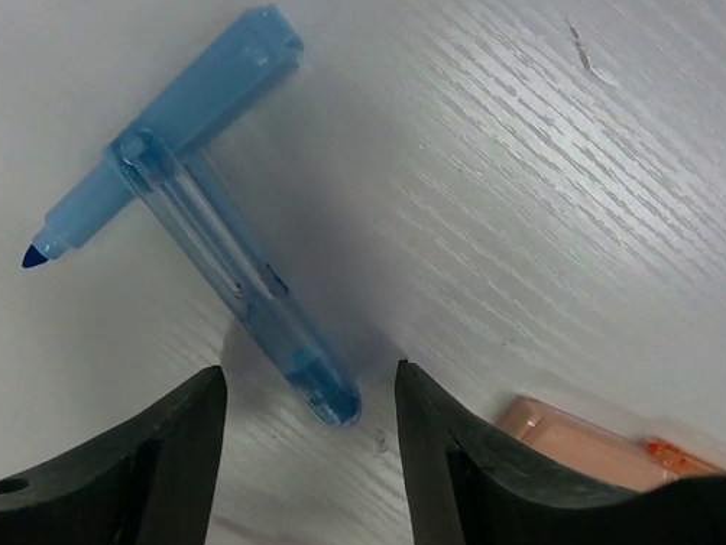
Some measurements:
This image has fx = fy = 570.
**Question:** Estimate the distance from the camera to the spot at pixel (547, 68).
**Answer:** 5.2 inches

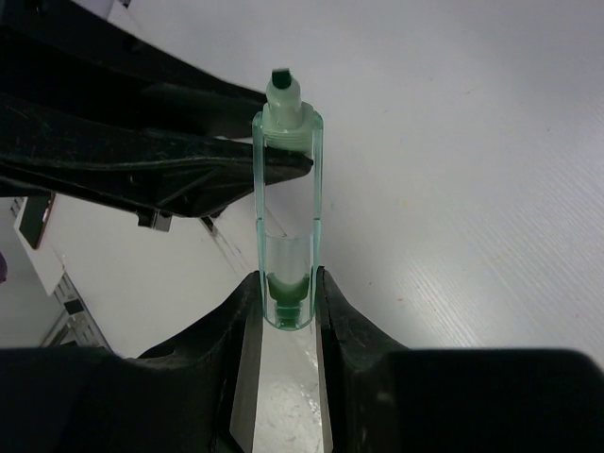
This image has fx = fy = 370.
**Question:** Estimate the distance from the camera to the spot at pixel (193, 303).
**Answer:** 23.3 inches

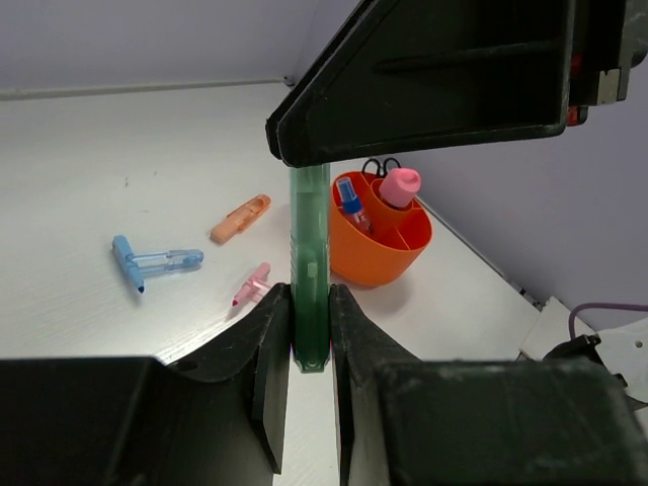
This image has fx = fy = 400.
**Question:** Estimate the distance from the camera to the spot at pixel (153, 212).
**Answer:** 19.1 inches

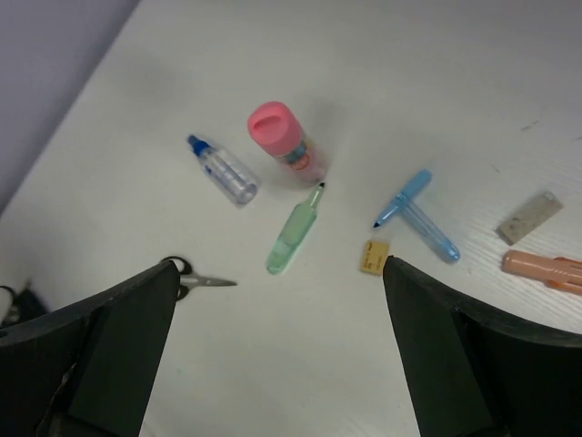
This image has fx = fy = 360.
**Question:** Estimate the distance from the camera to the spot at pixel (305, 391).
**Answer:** 14.3 inches

